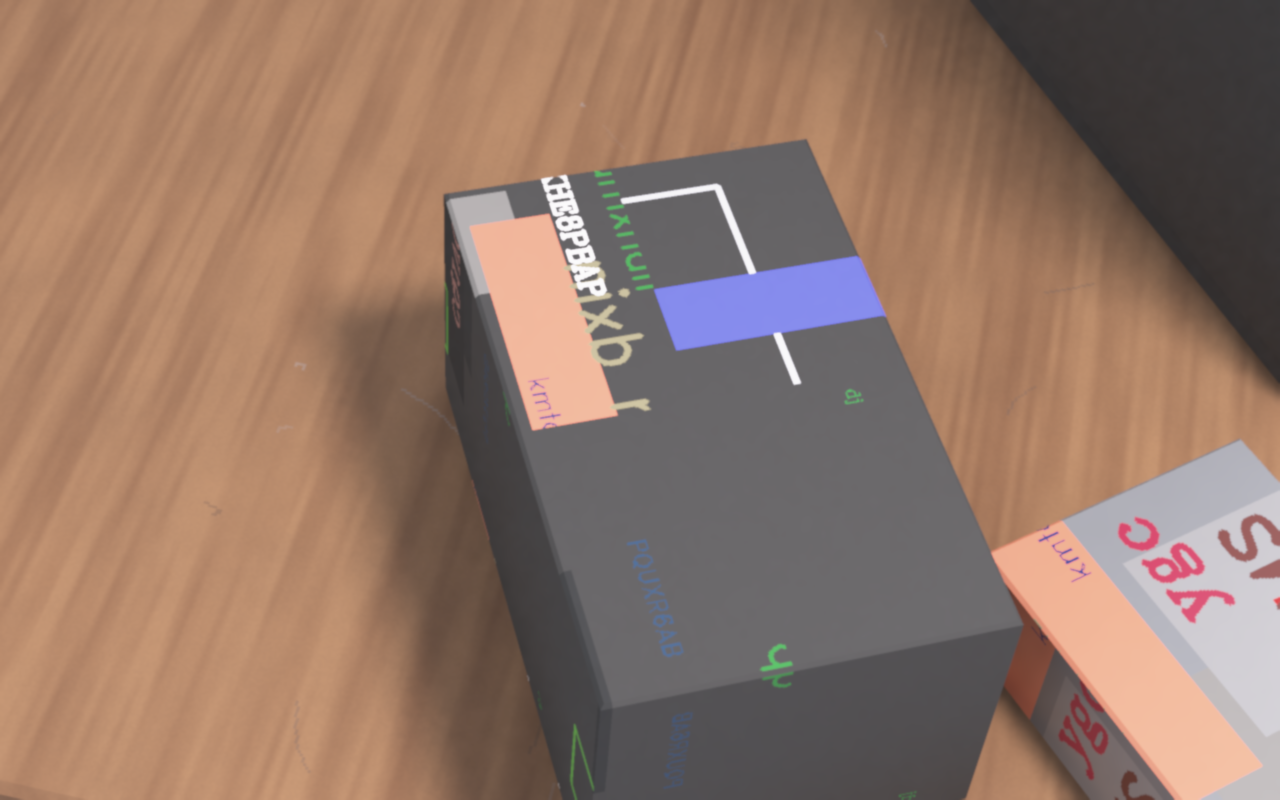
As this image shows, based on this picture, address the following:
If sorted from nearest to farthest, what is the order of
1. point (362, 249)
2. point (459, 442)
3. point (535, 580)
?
point (535, 580) < point (459, 442) < point (362, 249)

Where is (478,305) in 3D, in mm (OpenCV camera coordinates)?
(-32, -19, 460)

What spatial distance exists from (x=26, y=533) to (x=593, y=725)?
0.15 metres

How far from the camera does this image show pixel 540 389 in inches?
17.59

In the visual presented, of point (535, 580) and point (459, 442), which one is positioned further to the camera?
point (459, 442)

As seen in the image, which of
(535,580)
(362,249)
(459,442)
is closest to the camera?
(535,580)

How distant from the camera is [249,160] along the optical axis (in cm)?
57.1

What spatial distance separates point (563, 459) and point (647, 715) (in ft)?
0.18

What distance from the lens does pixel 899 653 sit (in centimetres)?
41.5

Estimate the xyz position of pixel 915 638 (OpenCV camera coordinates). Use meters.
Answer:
(0.049, 0.043, 0.415)

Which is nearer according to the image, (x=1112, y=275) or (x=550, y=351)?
(x=550, y=351)

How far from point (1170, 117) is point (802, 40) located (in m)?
0.11

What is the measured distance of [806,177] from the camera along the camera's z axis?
0.49 meters

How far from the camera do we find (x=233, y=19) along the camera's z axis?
60.3 cm

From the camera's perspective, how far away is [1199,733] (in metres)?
0.45

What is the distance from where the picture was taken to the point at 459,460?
0.52 metres

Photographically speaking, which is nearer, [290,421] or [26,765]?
[26,765]

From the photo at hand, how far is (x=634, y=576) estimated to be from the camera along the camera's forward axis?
0.42 m

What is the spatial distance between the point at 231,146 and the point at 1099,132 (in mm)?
216

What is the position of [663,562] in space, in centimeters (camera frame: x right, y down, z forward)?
(0.4, 3.0, 42.3)

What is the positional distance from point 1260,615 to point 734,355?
0.12 meters

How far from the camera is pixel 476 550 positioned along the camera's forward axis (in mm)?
500
